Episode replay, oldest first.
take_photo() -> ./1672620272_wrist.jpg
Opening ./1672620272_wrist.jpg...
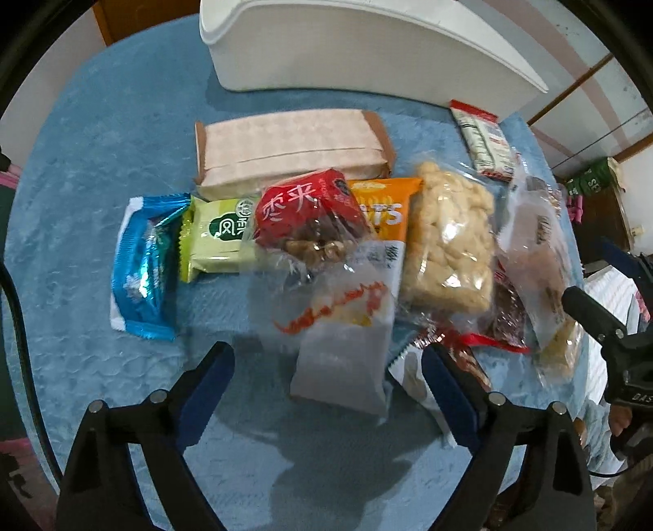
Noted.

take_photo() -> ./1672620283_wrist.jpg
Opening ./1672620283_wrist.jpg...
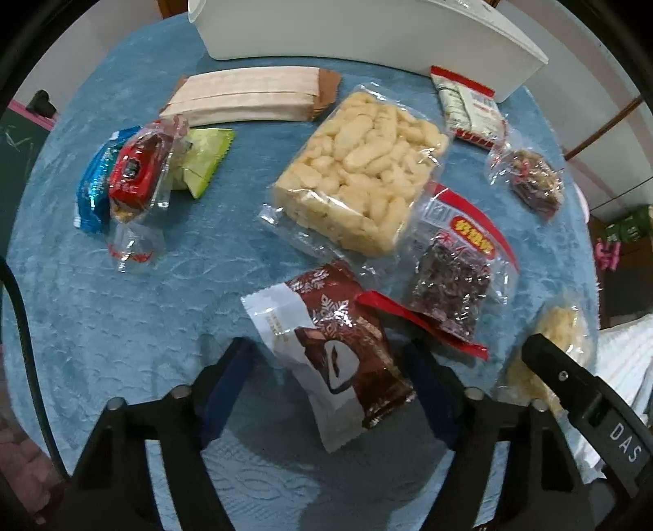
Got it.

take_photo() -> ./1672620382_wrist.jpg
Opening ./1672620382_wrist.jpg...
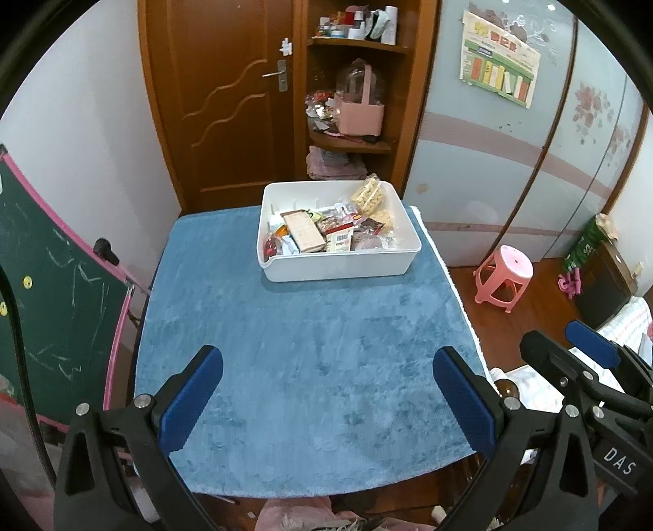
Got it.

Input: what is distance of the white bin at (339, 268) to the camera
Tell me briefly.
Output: Somewhere near 0.474 m.
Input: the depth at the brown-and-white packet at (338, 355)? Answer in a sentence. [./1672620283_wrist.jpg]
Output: That's 0.091 m.
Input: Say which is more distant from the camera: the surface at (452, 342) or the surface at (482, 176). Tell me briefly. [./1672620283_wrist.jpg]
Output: Looks like the surface at (482, 176).
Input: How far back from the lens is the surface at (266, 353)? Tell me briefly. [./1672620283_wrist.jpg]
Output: 0.097 m or so.
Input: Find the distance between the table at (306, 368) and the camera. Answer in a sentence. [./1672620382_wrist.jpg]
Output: I'd say 0.396 m.
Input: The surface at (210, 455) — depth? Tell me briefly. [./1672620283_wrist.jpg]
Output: Approximately 0.084 m.
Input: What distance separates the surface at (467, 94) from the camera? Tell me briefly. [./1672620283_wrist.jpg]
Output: Estimated at 0.123 m.
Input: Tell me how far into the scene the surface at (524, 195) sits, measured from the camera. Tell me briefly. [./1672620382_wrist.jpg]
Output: Somewhere near 0.977 m.
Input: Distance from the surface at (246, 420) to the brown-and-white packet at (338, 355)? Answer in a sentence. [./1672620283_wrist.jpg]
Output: It comes to 0.049 m.
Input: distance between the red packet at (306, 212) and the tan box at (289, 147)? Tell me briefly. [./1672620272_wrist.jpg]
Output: 0.059 m or so.
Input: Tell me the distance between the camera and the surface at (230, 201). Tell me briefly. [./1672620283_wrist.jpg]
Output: 0.107 m.
